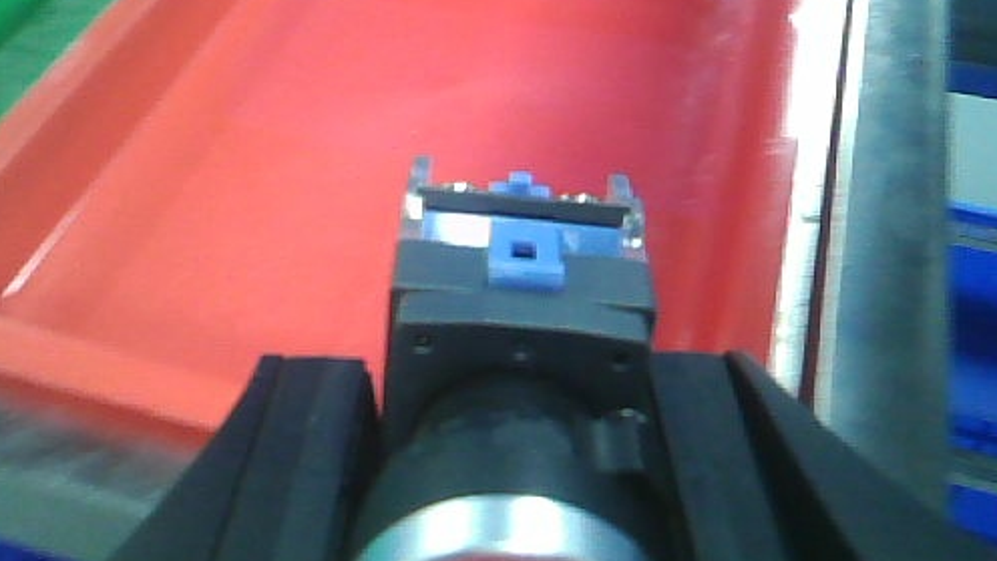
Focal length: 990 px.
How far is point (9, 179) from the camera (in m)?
0.34
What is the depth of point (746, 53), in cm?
40.8
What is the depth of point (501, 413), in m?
0.10
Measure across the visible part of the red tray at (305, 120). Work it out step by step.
Real size: about 26.5 cm
Opposite edges: (29, 94), (791, 168)
Size in the image = sqrt((791 - 29)^2 + (168 - 94)^2) = 766 px
